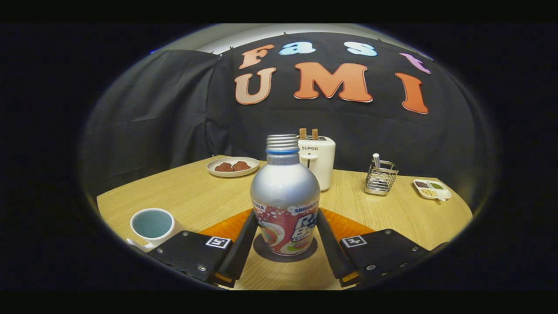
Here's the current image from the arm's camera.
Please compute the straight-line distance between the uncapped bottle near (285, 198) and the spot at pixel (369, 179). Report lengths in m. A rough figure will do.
0.38 metres

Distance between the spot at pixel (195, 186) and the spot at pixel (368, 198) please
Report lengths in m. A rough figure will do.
0.55 metres

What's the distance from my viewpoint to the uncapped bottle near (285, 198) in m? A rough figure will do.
0.10 metres

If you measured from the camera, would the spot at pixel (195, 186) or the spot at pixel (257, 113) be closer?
the spot at pixel (195, 186)

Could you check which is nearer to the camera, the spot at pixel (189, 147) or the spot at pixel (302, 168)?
the spot at pixel (302, 168)

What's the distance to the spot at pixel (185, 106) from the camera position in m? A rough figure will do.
0.67 metres

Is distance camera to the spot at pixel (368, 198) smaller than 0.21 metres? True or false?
false

